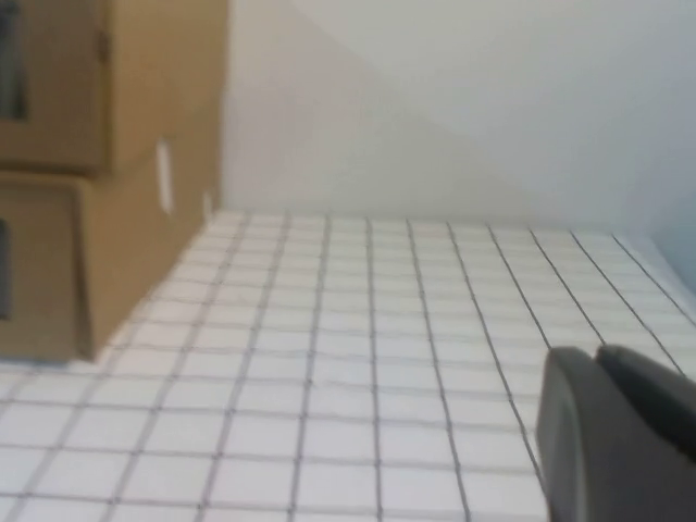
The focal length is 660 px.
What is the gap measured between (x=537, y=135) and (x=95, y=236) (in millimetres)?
482

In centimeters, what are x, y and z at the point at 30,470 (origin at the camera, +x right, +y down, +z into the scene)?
(-16.8, 11.0, 36.1)

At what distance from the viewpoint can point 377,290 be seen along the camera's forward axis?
0.581 metres

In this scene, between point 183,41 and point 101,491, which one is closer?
point 101,491

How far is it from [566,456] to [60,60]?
36.9 cm

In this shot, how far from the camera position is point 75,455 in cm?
37.3

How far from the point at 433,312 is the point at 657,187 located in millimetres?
352

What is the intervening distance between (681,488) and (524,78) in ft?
2.197

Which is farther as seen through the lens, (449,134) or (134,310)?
(449,134)

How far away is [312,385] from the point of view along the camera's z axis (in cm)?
44.6

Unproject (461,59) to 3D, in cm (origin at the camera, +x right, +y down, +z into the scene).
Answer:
(12.5, -21.5, 67.7)

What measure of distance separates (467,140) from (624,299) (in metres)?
0.236

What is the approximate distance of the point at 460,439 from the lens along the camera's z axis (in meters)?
0.405

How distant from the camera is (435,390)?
44.9 cm

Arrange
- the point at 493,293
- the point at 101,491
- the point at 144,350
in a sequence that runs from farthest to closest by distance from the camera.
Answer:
the point at 493,293, the point at 144,350, the point at 101,491

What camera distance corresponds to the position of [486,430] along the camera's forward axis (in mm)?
414

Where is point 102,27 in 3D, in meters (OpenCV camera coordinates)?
(-0.134, -0.137, 0.376)

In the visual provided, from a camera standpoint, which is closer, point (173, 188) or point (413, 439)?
point (413, 439)

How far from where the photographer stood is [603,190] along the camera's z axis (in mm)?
737

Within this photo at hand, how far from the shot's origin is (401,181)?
0.736 metres

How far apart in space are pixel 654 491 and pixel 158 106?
1.534 feet

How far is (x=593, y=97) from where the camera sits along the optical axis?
69.1 centimetres

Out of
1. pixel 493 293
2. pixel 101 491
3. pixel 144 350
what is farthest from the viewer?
pixel 493 293
